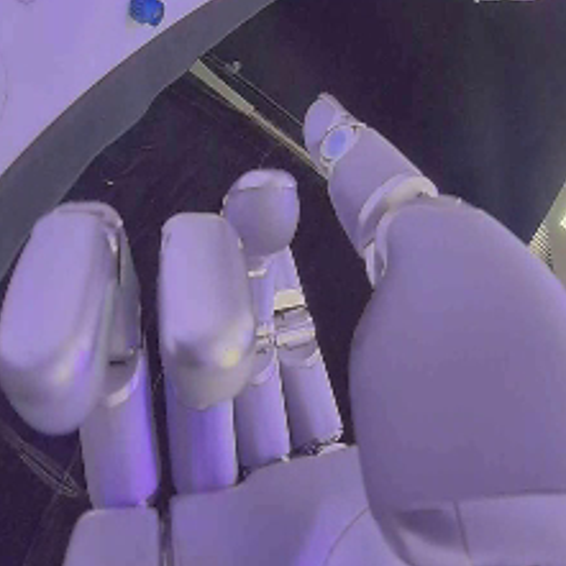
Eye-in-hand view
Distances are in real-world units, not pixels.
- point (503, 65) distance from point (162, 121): 1007 millimetres
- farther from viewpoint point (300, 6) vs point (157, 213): point (300, 6)
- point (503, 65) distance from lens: 842 millimetres
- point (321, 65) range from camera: 974 millimetres
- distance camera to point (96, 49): 201 millimetres
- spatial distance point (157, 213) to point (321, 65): 610 millimetres
